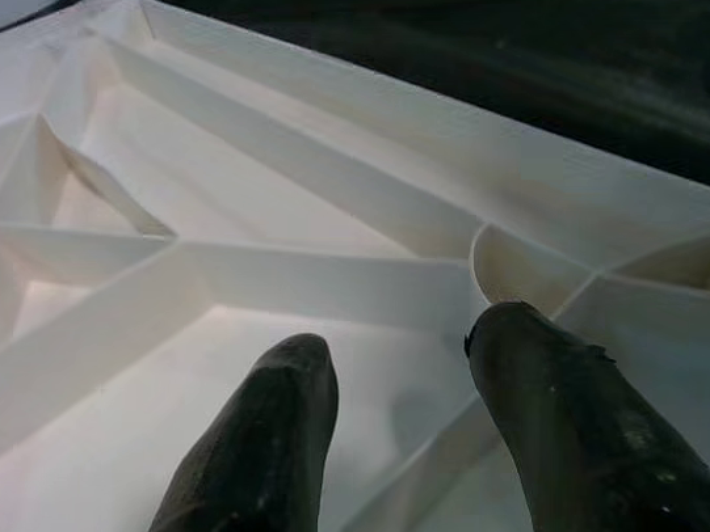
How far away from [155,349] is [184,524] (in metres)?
0.126

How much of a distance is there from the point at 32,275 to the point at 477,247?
0.158m

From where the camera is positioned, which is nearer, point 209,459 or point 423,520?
point 209,459

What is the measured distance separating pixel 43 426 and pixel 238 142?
0.133 metres

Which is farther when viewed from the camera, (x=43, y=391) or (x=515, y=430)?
(x=43, y=391)

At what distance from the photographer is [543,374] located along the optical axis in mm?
73

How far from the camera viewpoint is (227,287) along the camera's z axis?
6.94 inches

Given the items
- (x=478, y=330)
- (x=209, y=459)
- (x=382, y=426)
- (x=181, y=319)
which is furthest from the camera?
(x=181, y=319)

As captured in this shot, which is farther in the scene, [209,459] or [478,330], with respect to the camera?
[478,330]

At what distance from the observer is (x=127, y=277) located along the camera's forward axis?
0.164 metres

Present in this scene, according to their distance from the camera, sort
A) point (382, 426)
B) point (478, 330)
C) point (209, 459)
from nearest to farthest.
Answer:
point (209, 459) → point (478, 330) → point (382, 426)

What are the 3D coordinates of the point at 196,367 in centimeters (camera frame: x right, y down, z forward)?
(-4.9, 3.2, 16.6)

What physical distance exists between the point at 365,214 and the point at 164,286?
0.071 meters

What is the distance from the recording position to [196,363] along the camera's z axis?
167 millimetres

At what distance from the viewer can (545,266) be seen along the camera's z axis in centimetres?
14.8

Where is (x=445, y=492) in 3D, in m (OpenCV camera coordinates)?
(0.021, 0.052, 0.122)

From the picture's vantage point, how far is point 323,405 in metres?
0.084

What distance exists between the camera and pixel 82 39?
1.024ft

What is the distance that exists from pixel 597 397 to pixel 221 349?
12.5 centimetres

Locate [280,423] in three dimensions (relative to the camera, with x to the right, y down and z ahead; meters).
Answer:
(-0.009, 0.020, 0.068)

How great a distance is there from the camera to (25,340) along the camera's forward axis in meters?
0.153

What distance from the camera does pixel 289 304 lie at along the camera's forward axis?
171mm
